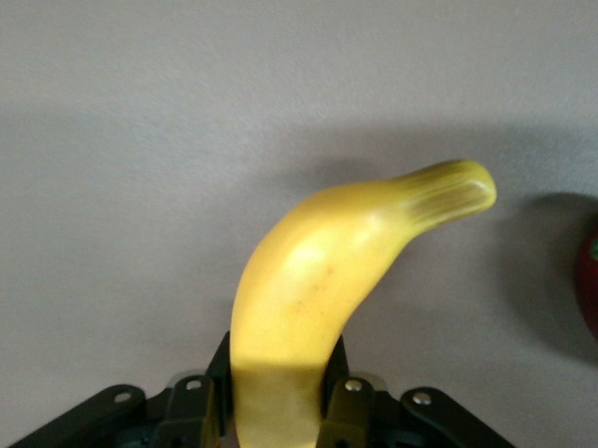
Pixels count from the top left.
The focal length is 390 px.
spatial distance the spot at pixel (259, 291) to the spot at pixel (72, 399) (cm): 16.3
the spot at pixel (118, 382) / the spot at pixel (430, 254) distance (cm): 17.5
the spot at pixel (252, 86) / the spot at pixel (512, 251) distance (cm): 13.4
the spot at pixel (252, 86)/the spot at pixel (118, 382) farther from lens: spot at pixel (118, 382)
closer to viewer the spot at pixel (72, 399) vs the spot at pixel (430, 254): spot at pixel (430, 254)
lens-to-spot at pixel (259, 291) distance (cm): 12.5
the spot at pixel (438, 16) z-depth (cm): 15.5
